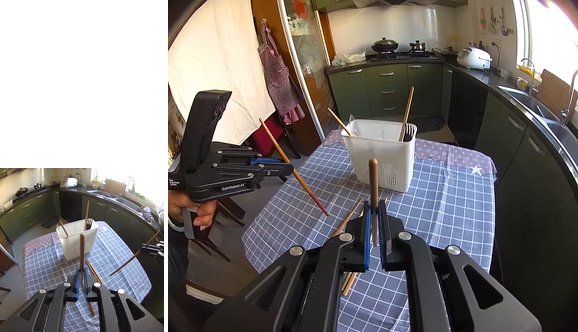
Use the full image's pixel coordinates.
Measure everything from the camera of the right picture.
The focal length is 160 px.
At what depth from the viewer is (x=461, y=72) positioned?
952 mm

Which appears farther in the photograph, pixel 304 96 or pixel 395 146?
pixel 304 96

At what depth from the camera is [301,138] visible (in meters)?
1.51

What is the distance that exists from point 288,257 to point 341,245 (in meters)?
0.03

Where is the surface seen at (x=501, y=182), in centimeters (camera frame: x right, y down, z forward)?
(77.2, 8.1, 69.9)

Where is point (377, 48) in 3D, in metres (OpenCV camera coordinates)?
(0.060, -1.359, 1.405)

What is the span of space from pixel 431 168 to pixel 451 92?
1332mm

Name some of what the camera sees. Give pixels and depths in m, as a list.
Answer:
- purple patterned cloth (458, 153): 0.437 m
- white utensil caddy (382, 158): 0.310 m

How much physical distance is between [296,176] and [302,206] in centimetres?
22.2

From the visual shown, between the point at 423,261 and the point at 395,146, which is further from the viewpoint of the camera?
the point at 395,146

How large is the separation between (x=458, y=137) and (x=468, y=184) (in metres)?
1.22

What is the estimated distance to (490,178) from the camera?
352 mm

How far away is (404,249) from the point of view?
7.4 centimetres

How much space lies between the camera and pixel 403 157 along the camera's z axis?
28.4 centimetres

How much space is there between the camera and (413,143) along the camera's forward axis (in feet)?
0.88

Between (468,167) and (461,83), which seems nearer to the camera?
(468,167)

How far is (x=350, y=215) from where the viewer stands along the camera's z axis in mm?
353

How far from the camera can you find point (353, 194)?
396mm
